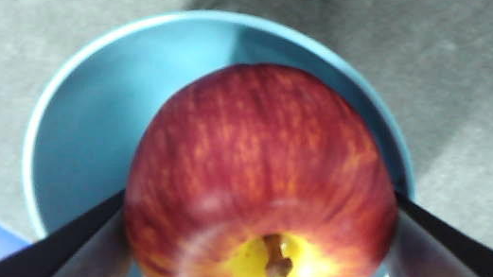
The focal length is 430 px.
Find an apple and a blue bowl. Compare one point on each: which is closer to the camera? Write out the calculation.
Apple: pixel (259, 204), depth ≈ 8.8 cm
Blue bowl: pixel (94, 113), depth ≈ 15.8 cm
Compare the depths: 8.8 < 15.8
Closer to the camera: apple
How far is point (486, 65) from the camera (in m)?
0.17
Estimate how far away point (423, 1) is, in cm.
16.0
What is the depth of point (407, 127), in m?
0.18
